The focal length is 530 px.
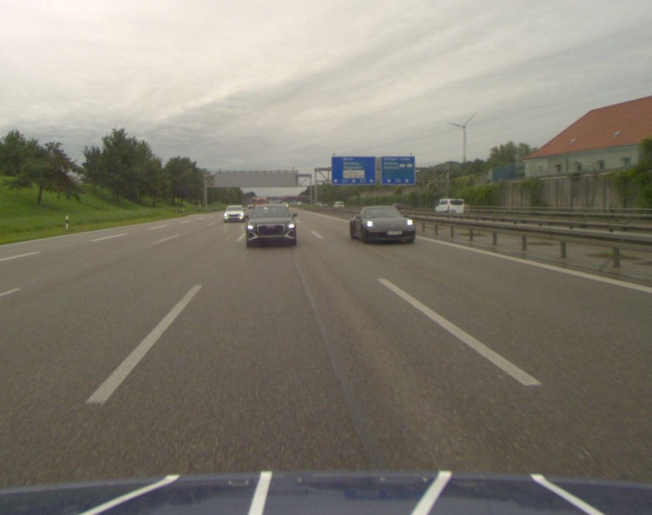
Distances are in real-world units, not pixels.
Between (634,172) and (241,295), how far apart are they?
138 ft

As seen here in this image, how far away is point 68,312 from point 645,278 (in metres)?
10.4

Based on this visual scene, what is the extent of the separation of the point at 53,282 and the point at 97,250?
827 cm

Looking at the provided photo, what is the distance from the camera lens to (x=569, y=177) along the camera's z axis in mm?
53137

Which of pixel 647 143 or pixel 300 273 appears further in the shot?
pixel 647 143

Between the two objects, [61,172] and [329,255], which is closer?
[329,255]

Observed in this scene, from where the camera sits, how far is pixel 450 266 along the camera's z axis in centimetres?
1282

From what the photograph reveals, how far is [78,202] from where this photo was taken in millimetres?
64725

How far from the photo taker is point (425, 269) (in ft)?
40.4

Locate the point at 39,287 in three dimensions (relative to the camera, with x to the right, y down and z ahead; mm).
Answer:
(-6123, 627, 10659)

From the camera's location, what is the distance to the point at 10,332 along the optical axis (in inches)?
271

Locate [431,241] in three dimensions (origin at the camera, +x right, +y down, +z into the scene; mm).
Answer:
(3657, -663, 19776)

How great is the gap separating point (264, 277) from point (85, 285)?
386 centimetres

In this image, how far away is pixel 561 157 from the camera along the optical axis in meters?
62.3

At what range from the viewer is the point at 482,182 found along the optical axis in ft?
260

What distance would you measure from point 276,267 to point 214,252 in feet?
17.2

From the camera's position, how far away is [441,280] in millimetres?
10885

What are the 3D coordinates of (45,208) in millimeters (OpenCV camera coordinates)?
(-28995, -5023, 50900)

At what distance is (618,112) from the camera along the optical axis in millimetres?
59019

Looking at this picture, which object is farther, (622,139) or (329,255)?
(622,139)

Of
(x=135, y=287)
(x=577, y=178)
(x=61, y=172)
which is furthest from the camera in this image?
(x=61, y=172)

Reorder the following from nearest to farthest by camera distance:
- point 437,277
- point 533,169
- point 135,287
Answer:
point 135,287 → point 437,277 → point 533,169

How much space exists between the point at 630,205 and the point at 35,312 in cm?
4634
